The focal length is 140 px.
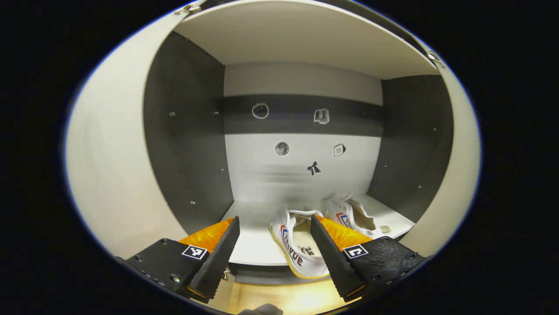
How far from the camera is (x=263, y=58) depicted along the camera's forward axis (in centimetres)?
28.8

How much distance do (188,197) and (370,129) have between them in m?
0.533

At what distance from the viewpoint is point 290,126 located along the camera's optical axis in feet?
1.229

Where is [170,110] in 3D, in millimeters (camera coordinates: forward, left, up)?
(139, 148, 77)

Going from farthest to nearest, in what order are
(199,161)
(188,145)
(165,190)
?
(199,161) → (188,145) → (165,190)

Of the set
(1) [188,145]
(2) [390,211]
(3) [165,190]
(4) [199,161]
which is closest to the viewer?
(3) [165,190]

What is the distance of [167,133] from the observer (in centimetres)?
14.0

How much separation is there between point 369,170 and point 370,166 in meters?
0.018

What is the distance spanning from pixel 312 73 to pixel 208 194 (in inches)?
17.46

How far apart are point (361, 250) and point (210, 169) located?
31.0cm

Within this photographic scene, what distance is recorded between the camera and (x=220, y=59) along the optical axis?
0.256 metres

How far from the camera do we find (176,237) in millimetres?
122

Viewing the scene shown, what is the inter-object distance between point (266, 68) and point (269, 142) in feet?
0.802

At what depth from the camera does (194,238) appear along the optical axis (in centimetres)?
8.5

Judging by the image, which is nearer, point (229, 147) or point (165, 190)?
point (165, 190)

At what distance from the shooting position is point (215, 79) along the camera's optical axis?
26.8 centimetres

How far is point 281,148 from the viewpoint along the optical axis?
39.5 centimetres

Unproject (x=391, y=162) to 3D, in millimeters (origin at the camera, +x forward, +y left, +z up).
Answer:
(332, -356, -11)

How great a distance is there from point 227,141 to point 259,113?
0.128 m

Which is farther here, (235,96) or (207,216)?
(235,96)

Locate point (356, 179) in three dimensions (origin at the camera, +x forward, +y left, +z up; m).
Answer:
(0.449, -0.285, -0.083)

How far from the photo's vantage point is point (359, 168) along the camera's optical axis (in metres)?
0.433

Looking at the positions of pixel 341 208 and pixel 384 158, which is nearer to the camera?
pixel 341 208
